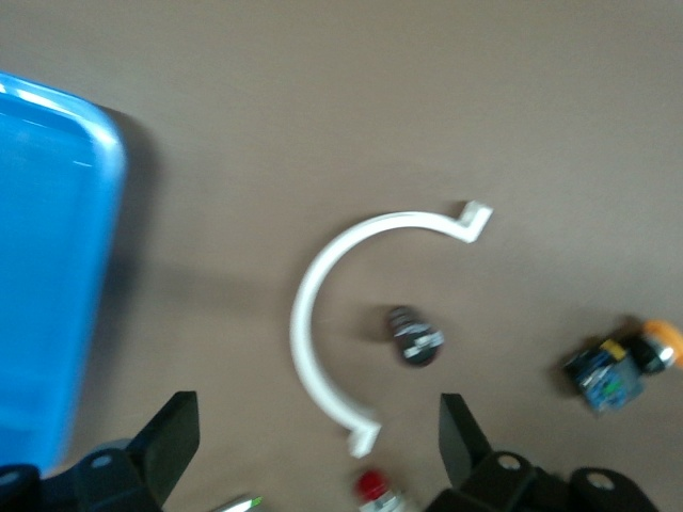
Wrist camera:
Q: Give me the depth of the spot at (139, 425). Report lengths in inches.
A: 12.1 in
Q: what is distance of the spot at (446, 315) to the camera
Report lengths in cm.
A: 30.6 cm
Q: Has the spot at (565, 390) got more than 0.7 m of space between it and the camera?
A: no
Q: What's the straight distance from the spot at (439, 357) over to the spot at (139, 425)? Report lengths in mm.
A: 231 mm
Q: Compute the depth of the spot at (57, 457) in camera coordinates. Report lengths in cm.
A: 27.7 cm
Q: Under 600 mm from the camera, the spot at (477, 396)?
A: yes
